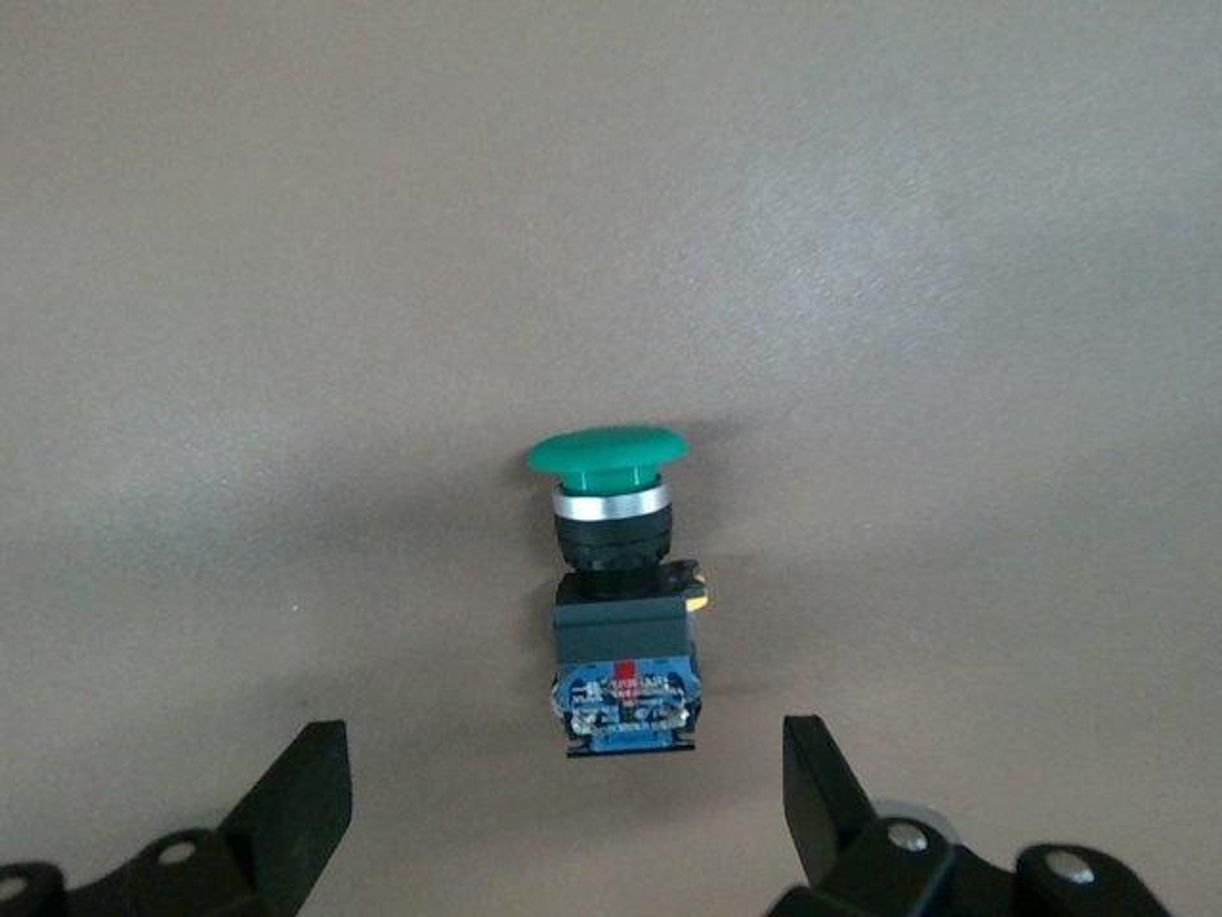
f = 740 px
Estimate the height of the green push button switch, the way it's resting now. ~29 millimetres
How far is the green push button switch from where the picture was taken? ~172 millimetres
